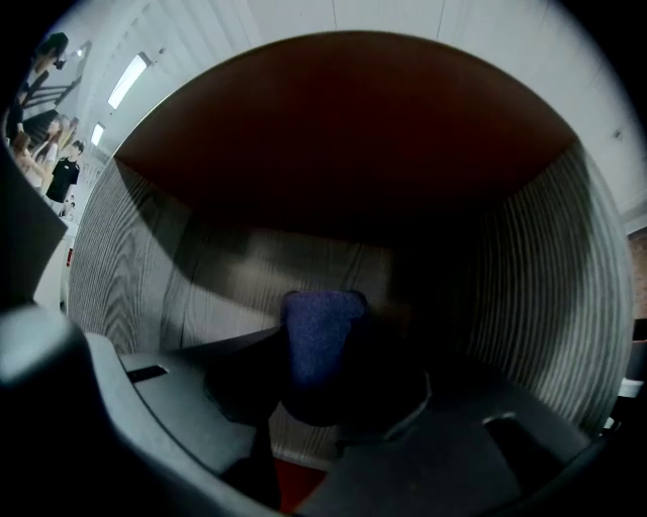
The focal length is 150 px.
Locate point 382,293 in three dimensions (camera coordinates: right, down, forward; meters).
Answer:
(0.055, 0.035, 0.130)

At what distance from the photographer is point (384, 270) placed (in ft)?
0.438

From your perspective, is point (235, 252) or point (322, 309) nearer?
point (322, 309)

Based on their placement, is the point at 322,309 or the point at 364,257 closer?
the point at 322,309

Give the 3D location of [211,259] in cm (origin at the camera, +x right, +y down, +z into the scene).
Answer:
(-13.2, 0.6, 16.1)

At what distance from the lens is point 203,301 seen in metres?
0.151

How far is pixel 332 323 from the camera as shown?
7.7 cm

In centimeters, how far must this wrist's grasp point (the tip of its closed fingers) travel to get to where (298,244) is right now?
7.8

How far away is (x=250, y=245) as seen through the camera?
0.518 ft

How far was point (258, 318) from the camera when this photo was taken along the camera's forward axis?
0.140 metres

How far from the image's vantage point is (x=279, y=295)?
0.468ft

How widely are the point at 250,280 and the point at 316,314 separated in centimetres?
10.2

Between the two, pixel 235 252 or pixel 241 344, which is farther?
pixel 235 252

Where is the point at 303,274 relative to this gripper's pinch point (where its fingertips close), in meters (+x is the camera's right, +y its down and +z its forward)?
(-0.010, -0.034, 0.037)

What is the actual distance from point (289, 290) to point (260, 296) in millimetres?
32

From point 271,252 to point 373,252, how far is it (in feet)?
0.332

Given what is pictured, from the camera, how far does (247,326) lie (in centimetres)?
14.0

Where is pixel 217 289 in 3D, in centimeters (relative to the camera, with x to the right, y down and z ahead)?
(-11.8, 4.0, 15.2)

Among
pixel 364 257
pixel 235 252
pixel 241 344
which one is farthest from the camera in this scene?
pixel 235 252

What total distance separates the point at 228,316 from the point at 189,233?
10.7 cm

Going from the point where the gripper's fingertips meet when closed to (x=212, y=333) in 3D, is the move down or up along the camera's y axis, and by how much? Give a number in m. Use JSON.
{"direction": "down", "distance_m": 0.038}

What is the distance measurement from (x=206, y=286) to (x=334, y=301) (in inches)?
6.34

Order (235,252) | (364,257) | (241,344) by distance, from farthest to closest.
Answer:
1. (235,252)
2. (364,257)
3. (241,344)

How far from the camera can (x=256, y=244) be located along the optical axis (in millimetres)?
157

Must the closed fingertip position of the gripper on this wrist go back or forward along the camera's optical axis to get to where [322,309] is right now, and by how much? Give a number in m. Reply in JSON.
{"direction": "back", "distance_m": 0.027}

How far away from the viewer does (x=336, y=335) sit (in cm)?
7.7

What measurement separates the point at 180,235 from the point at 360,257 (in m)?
0.196
